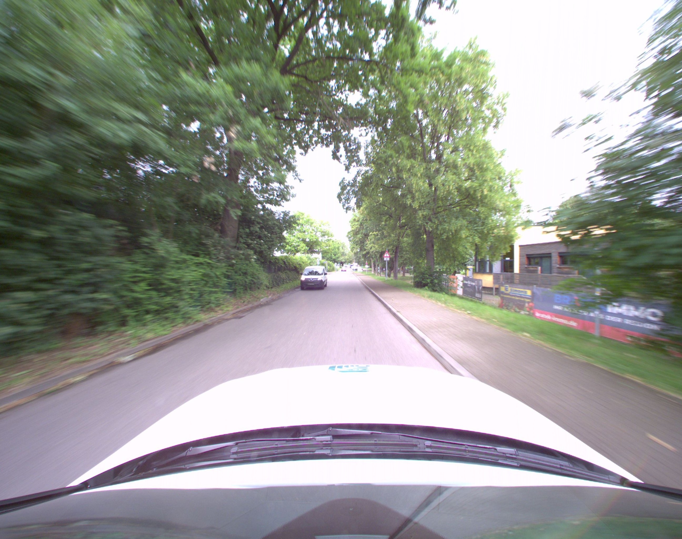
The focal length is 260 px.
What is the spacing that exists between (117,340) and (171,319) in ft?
5.18

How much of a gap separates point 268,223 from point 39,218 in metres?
9.15

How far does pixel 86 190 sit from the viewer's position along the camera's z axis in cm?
390

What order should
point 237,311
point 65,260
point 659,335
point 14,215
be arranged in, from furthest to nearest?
point 237,311
point 659,335
point 65,260
point 14,215

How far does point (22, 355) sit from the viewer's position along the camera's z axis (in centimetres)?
380

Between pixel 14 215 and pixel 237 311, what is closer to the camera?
pixel 14 215

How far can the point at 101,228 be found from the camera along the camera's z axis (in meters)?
4.56

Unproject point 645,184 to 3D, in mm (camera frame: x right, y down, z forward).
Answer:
(4352, -1202, 3709)

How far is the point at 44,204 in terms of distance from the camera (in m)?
3.81

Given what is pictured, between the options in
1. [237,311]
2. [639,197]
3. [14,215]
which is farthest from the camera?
[237,311]

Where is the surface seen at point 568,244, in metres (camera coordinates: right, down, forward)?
(3.98, -0.40, 4.55)

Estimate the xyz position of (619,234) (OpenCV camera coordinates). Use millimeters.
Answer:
(4153, -499, 3872)

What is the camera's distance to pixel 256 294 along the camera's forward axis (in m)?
12.2

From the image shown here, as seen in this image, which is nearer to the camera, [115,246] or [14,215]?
[14,215]

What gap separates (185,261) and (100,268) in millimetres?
2495

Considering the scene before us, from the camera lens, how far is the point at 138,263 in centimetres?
561

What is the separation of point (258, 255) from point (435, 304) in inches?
355

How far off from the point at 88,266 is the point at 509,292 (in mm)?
20399

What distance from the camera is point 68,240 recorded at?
3.96 m

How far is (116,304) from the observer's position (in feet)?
17.6

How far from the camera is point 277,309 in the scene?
9.84 meters

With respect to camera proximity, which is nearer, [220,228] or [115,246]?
[115,246]

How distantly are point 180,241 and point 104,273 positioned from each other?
3.15m
